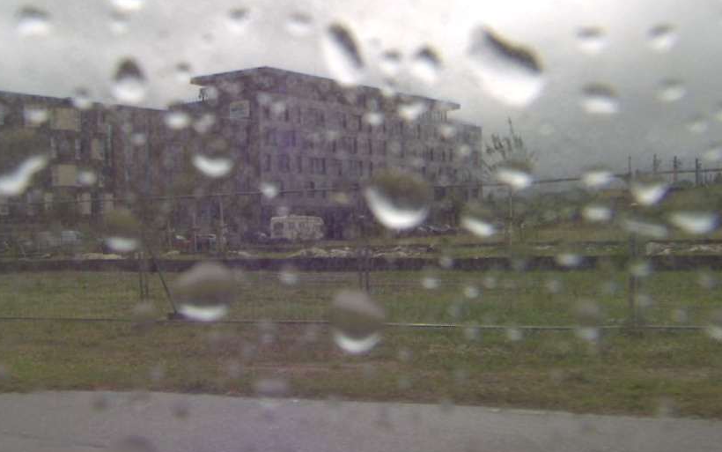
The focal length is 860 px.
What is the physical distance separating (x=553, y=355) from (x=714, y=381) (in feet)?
6.98

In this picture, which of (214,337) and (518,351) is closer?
(518,351)

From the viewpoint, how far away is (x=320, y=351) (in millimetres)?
10153

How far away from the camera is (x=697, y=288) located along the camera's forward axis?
19.6 m

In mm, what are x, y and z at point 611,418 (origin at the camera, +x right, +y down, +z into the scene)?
(1731, 1299, 6208)

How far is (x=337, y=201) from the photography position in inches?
478

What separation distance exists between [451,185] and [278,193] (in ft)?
8.16

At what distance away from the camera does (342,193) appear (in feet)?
40.0

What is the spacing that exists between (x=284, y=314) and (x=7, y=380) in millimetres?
6145

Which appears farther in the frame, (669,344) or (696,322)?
(696,322)

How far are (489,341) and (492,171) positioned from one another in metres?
27.4

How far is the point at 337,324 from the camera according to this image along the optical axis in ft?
41.8

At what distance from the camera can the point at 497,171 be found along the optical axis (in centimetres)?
3807

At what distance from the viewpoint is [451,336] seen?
11.5 m

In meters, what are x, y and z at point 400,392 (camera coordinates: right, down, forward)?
(0.31, 1.33, 7.21)

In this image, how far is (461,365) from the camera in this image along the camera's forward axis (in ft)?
28.6

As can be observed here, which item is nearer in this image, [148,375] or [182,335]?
[148,375]

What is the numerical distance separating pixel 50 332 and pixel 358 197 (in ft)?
16.2

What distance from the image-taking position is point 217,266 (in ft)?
114

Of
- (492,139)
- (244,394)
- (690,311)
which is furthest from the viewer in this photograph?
(492,139)

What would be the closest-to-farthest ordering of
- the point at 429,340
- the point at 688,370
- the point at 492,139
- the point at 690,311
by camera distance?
the point at 688,370
the point at 429,340
the point at 690,311
the point at 492,139

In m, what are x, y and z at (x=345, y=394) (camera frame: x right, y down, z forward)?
(-0.14, 1.37, 7.28)

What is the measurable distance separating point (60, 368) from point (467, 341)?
194 inches
